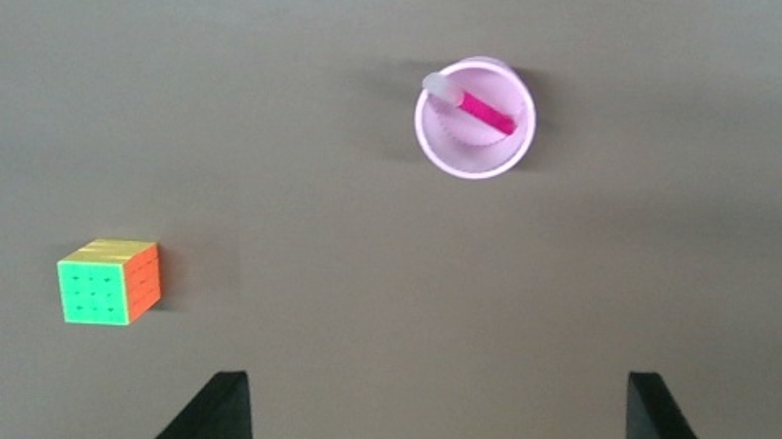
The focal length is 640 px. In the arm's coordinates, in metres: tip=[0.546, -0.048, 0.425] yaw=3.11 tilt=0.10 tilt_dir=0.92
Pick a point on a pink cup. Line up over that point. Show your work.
Pink cup: at (444, 154)
Where the gripper would land: (495, 160)
Offset right in the picture ≈ -0.039 m
Offset up in the picture ≈ 0.017 m
Picture right, in the arm's axes = (cos(yaw), sin(yaw)) = (cos(3.11), sin(3.11)) = (-1.000, 0.032)
Picture up, in the arm's axes = (-sin(yaw), cos(yaw)) = (-0.032, -1.000)
Move = offset right × picture right + offset up × picture up = -0.039 × (-1.000, 0.032) + 0.017 × (-0.032, -1.000) = (0.038, -0.018) m
Goal = tip + move = (0.546, -0.048) + (0.038, -0.018) = (0.584, -0.066) m
Distance to move = √(0.038² + (-0.018)²) = 0.042 m
Lined up to begin with (within 0.02 m)? 0.042 ≥ 0.02, so no
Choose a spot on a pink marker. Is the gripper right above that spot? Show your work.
Pink marker: at (484, 114)
Where the gripper would land: (495, 160)
Offset right in the picture ≈ -0.006 m
Offset up in the picture ≈ 0.047 m
Picture right, in the arm's axes = (cos(yaw), sin(yaw)) = (cos(3.11), sin(3.11)) = (-1.000, 0.032)
Picture up, in the arm's axes = (-sin(yaw), cos(yaw)) = (-0.032, -1.000)
Move = offset right × picture right + offset up × picture up = -0.006 × (-1.000, 0.032) + 0.047 × (-0.032, -1.000) = (0.004, -0.047) m
Goal = tip + move = (0.546, -0.048) + (0.004, -0.047) = (0.550, -0.095) m
Distance to move = √(0.004² + (-0.047)²) = 0.047 m
Lined up (within 0.02 m)? 0.047 ≥ 0.02, so no
